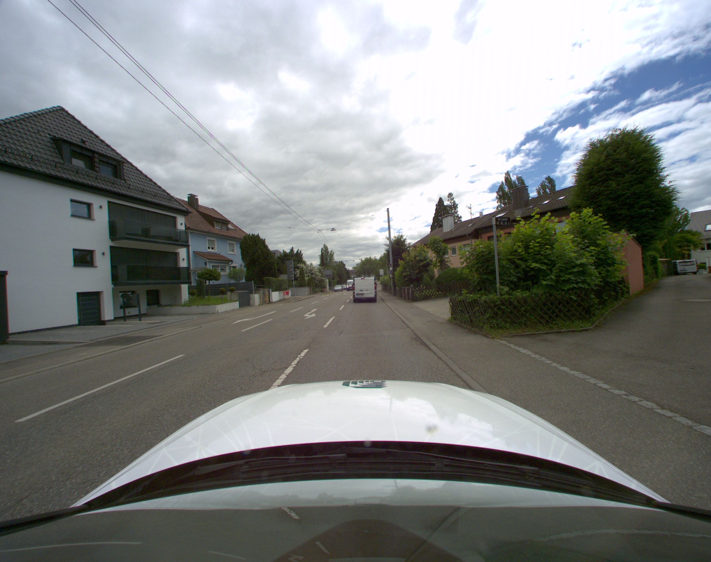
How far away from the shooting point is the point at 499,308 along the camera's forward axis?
267 inches

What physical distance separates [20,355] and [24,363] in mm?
1833

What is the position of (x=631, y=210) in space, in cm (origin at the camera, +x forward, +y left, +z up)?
(1630, -1663, 418)

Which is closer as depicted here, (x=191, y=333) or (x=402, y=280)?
(x=191, y=333)

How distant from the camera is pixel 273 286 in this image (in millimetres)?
26138

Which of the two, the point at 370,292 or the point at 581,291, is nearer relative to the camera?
the point at 581,291

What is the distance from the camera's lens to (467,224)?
33.6m

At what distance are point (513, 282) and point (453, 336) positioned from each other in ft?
8.42

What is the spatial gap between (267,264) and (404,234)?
15.0 metres

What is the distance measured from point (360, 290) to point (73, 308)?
16.1 meters

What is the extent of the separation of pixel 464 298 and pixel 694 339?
4334 millimetres

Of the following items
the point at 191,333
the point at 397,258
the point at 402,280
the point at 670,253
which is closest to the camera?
the point at 191,333

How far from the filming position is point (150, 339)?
347 inches

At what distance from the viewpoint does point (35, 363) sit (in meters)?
6.41

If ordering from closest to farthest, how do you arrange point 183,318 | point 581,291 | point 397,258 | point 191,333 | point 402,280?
point 581,291, point 191,333, point 183,318, point 402,280, point 397,258

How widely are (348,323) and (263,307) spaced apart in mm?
12206

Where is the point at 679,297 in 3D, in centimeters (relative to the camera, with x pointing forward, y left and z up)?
(924, -1110, -64)

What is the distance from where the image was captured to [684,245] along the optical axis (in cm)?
3826

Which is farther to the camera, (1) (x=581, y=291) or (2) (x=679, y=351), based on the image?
(1) (x=581, y=291)

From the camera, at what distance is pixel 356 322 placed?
10383 mm

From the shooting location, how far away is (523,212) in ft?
83.6

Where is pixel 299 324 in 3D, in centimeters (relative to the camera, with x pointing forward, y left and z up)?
(1008, 232, -168)

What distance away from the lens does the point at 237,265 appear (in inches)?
1281
